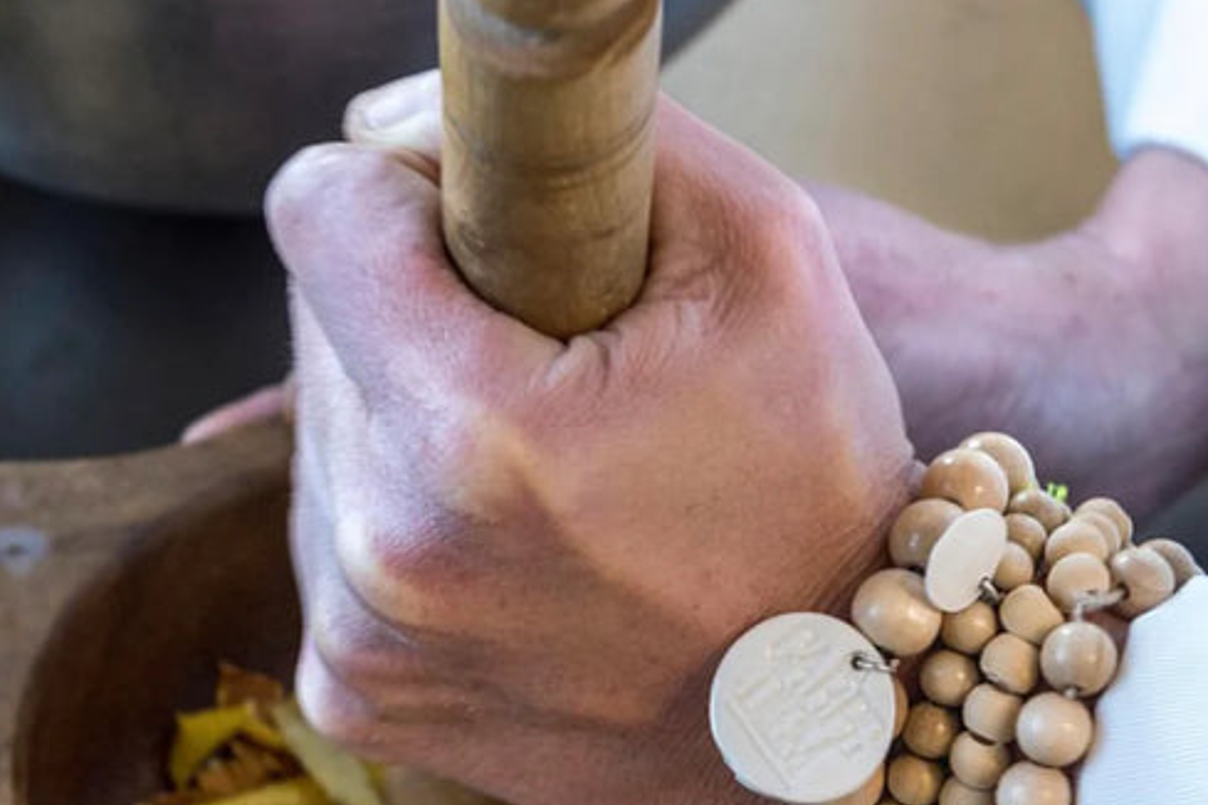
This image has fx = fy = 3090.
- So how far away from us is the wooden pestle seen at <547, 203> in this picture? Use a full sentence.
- From the viewpoint of this photo, the wooden pestle seen at <547, 203> is 17 inches away.
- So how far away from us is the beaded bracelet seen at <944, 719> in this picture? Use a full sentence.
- From the viewpoint of this photo, the beaded bracelet seen at <944, 719> is 20 inches away.
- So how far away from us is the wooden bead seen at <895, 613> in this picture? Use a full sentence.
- From the viewpoint of this photo, the wooden bead seen at <895, 613> is 19 inches away.
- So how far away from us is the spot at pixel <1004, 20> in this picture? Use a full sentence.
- From the viewpoint of this photo, the spot at pixel <1004, 20> is 34 inches away.
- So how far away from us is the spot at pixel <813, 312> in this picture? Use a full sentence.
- From the viewpoint of this photo, the spot at pixel <813, 312> is 19 inches away.
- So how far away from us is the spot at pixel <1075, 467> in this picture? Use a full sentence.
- From the viewpoint of this photo, the spot at pixel <1075, 467> is 27 inches away.
